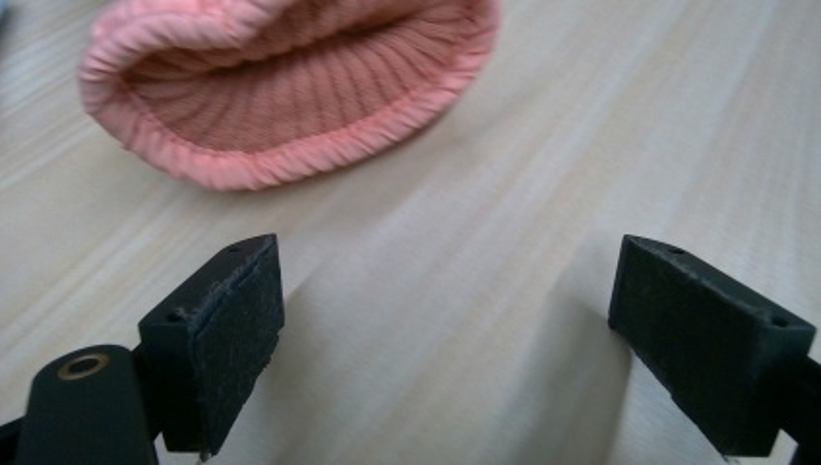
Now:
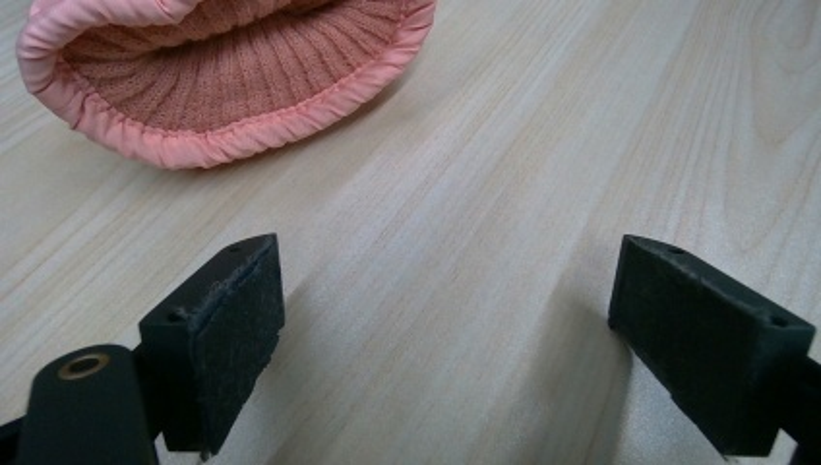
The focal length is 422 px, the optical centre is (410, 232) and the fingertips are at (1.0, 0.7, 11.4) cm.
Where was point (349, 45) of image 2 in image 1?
[405, 67]
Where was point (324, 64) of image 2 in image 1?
[378, 86]
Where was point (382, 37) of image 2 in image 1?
[439, 60]
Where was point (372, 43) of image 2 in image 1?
[429, 66]
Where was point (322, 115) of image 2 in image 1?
[373, 138]
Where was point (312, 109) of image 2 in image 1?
[364, 132]
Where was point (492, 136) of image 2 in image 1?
[546, 166]
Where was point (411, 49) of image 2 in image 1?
[469, 74]
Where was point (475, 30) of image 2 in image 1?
[532, 54]
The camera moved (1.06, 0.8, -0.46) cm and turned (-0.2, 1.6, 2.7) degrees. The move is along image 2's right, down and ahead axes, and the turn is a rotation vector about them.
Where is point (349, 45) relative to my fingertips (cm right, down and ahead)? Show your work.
Same point in image 1: (405, 67)
Lens distortion: small
Corrected for the turn = (405, 67) rotated by (0.2, -1.6, -2.7) degrees = (385, 66)
Disparity in x = 385 − 349 = 36 px
Pixels from centre = 385 − 410 = -25 px
Depth = (focal length × move right − pixels from centre × move ahead) / disparity = (422 × 1.06 − (-25) × (-0.46)) / 36 = (447.32 − 11.5) / 36 = 435.82 / 36 = 12.1 cm
Right of the camera = (x − centre x) × depth / focal length = (349 − 410) × 12.1 / 422 = -1.7 cm
Down from the camera = (y − centre y) × depth / focal length = (45 − 232) × 12.1 / 422 = -5.4 cm
Offset = (right, down, depth) − fingertips = (-1.7, -5.4, 12.1) − (1.0, 0.7, 11.4) = (-2.7, -6.1, 0.7) cm
Between the fingers? no
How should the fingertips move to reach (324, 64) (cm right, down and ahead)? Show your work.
Same point in image 1: (378, 86)
Lens distortion: small
Corrected for the turn = (378, 86) rotated by (0.2, -1.6, -2.7) degrees = (359, 86)
Disparity in x = 359 − 324 = 35 px
Pixels from centre = 359 − 410 = -51 px
Depth = (focal length × move right − pixels from centre × move ahead) / disparity = (422 × 1.06 − (-51) × (-0.46)) / 35 = (447.32 − 23.46) / 35 = 423.86 / 35 = 12.1 cm
Right of the camera = (x − centre x) × depth / focal length = (324 − 410) × 12.1 / 422 = -2.5 cm
Down from the camera = (y − centre y) × depth / focal length = (64 − 232) × 12.1 / 422 = -4.8 cm
Offset = (right, down, depth) − fingertips = (-2.5, -4.8, 12.1) − (1.0, 0.7, 11.4) = (-3.5, -5.5, 0.7) cm
Between the fingers? no
